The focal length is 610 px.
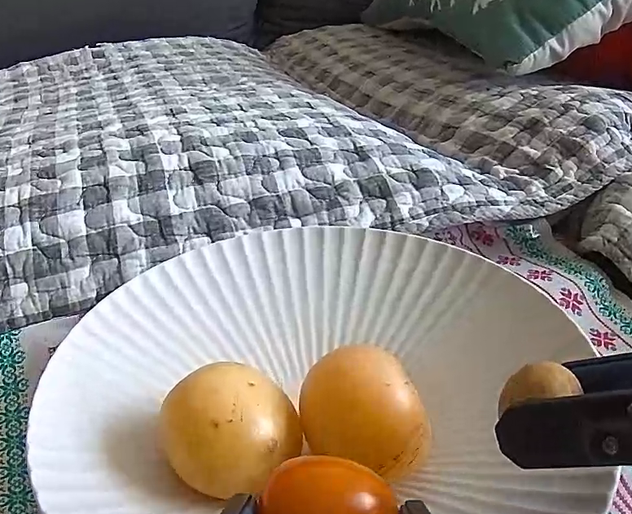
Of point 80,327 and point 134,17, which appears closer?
point 80,327

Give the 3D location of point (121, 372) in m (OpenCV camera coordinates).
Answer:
(-0.077, 0.044, 0.229)

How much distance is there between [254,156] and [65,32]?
48.6 centimetres

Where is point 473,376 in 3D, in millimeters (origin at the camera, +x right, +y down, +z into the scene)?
(65, 48, 239)

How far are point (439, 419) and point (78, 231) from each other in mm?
205

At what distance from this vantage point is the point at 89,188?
32.1 cm

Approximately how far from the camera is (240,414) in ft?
0.617

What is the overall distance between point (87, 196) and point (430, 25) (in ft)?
1.364

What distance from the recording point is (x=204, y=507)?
18.6cm

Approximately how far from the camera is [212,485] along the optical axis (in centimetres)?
18.2

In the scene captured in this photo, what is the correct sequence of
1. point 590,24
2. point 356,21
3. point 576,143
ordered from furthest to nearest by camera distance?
point 356,21, point 590,24, point 576,143

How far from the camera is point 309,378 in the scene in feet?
0.661

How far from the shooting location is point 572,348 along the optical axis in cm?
22.2

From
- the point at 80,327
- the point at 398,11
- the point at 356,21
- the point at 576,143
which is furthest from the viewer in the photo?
the point at 356,21

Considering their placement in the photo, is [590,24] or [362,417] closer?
[362,417]

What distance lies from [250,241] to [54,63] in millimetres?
488

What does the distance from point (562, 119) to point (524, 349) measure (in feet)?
0.751

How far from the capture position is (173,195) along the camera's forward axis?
1.065ft

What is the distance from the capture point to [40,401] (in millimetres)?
198

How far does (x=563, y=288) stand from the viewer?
0.314 meters

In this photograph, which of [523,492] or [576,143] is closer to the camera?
[523,492]

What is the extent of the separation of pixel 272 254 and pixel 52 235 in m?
0.120

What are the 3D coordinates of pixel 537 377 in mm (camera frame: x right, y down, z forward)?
(59, 31, 152)
